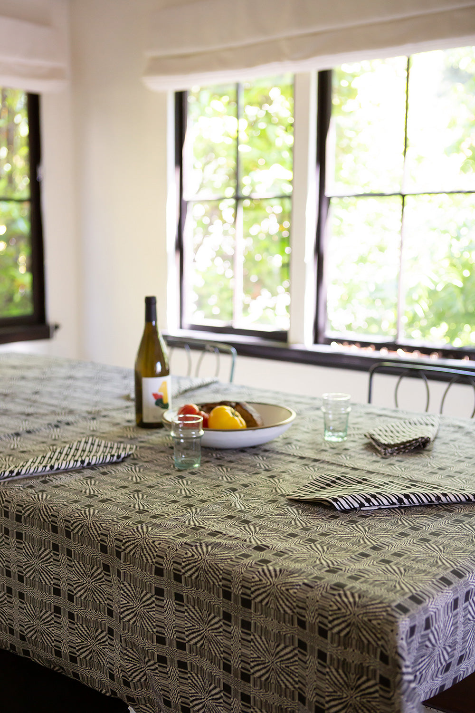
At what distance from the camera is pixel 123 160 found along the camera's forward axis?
424 cm

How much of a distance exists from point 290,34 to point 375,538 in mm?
2906

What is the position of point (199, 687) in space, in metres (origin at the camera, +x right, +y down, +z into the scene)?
(-0.05, 0.47, 1.00)

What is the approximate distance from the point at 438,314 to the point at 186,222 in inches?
64.1

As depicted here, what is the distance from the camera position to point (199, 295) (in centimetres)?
412

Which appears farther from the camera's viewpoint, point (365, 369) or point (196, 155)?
point (196, 155)

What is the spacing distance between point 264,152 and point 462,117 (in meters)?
1.07

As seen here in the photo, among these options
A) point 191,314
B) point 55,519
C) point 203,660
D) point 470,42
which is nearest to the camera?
point 203,660

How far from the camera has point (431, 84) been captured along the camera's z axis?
10.2 feet

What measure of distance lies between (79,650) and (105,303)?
3.48 metres

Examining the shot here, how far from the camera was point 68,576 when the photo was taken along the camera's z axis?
116 cm

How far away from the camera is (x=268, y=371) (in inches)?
148

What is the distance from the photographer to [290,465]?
1445 mm

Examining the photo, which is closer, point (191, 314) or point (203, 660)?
point (203, 660)

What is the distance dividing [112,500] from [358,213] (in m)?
2.52

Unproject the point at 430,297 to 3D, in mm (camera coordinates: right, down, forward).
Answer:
(892, -274, 3225)

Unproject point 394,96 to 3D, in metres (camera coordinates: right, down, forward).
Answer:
(0.73, -1.20, 3.22)

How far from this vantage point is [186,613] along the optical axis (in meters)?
1.01

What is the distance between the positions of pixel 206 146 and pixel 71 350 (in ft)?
5.32

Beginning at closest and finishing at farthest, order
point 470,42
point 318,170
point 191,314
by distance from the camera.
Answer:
point 470,42
point 318,170
point 191,314

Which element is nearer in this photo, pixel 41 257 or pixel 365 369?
pixel 365 369

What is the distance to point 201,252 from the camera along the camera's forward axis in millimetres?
4066

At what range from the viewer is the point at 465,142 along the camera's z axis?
9.99ft
